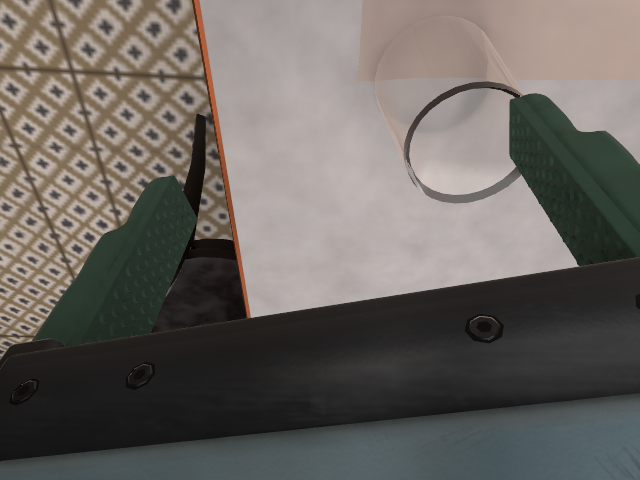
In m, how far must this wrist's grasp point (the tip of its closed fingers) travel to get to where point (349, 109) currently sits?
0.167

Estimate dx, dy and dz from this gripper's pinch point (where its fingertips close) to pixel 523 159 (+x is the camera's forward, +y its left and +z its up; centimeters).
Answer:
(-1.9, -5.4, -0.2)

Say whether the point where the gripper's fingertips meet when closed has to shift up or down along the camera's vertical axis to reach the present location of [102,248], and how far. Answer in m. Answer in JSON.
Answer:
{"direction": "down", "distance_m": 0.028}

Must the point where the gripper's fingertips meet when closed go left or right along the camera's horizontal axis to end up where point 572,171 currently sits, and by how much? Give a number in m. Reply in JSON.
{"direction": "right", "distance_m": 0.051}

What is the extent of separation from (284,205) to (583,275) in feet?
0.999

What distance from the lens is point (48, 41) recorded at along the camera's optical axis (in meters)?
0.981

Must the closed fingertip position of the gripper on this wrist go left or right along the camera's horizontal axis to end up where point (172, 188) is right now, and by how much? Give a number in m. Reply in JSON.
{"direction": "left", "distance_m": 0.056}

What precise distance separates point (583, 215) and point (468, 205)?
274mm

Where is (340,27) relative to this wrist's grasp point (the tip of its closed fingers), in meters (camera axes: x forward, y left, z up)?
(0.118, -0.007, 0.103)

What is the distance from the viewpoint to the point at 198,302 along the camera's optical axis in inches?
34.25

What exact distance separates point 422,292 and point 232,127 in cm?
27.1

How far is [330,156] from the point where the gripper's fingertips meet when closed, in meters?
0.181

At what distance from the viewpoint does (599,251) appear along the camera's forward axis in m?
0.091

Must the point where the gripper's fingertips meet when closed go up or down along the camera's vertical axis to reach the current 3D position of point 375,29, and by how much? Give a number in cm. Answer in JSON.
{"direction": "up", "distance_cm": 10.2}

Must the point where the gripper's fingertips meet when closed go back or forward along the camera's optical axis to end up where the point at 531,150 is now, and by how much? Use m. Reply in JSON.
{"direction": "back", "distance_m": 0.028}

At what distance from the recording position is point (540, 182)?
0.118m

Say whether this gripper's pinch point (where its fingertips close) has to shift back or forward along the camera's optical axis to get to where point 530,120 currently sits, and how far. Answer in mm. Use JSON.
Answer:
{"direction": "back", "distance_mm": 29}

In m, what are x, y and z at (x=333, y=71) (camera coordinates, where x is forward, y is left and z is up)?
(0.286, -0.009, 0.109)

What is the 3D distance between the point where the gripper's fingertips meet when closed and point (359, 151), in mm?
181

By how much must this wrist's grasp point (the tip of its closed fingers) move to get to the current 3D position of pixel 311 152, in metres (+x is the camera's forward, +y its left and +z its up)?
(0.175, 0.012, 0.039)
